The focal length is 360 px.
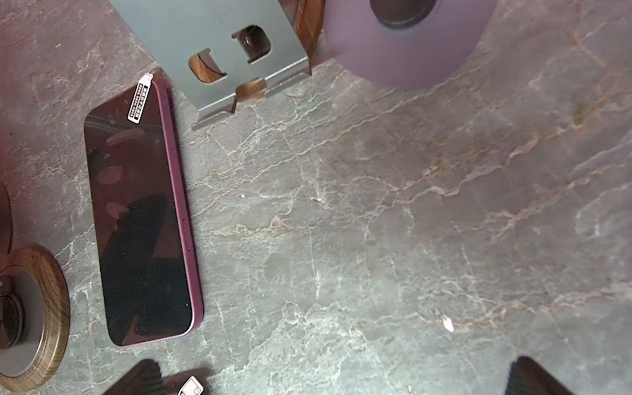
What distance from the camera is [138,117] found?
22.6 centimetres

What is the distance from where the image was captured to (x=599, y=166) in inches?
5.35

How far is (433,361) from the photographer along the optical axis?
0.521 ft

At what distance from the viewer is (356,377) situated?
17.3 cm

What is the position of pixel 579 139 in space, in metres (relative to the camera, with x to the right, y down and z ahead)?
(0.106, -0.022, 0.139)

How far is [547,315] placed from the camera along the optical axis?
14.2 cm

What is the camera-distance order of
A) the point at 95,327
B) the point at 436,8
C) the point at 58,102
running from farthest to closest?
1. the point at 58,102
2. the point at 95,327
3. the point at 436,8

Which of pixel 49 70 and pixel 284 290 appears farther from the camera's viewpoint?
pixel 49 70

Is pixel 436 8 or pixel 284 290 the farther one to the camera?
pixel 284 290

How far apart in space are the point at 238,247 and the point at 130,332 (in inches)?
3.43

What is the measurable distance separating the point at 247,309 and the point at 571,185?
0.537ft

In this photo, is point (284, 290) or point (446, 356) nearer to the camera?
point (446, 356)

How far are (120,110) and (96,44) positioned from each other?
0.07m

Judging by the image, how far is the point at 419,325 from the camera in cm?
16.2

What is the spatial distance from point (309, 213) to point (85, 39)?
0.22 meters

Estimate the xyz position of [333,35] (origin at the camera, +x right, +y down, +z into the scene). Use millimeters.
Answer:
(9, -81, 186)

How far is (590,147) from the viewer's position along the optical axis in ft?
0.45

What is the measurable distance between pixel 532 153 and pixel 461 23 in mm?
64

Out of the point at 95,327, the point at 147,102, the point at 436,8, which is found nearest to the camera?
the point at 436,8

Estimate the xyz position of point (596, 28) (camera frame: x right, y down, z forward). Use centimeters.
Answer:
(11.4, -6.4, 13.8)

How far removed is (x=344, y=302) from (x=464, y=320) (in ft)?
0.18

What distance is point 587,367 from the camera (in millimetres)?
136

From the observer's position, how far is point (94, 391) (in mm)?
245
